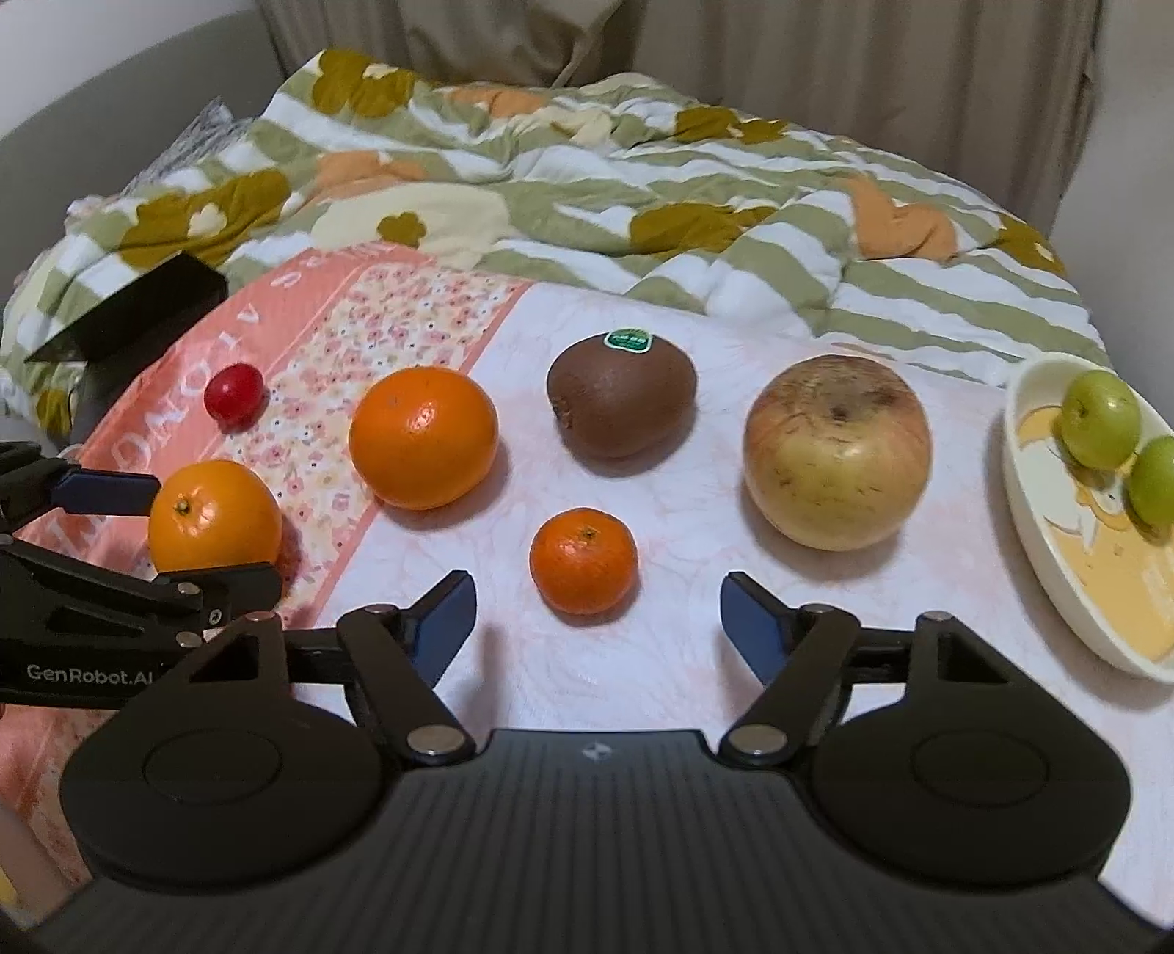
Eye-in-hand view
With pixel x growing to the right, is the x of the kiwi minus the x of the mandarin at <422, 442> negative or positive?
(A) positive
(B) negative
(A) positive
Which of the mandarin at <422, 442> or the kiwi could be slid right, as the camera sees it, without getting any closer to the other?
(A) the kiwi
(B) the mandarin
(A) the kiwi
